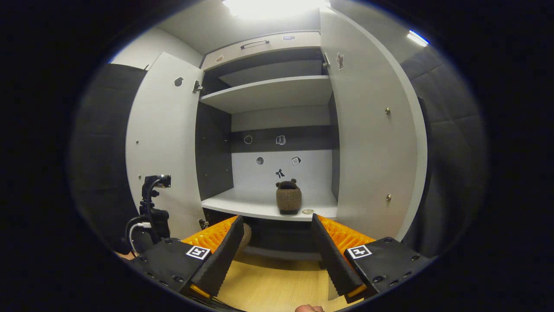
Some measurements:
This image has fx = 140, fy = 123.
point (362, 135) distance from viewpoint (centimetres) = 18
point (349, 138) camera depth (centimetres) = 24
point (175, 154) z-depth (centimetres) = 33
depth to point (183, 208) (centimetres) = 33
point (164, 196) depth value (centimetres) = 28
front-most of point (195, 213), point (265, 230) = point (195, 213)
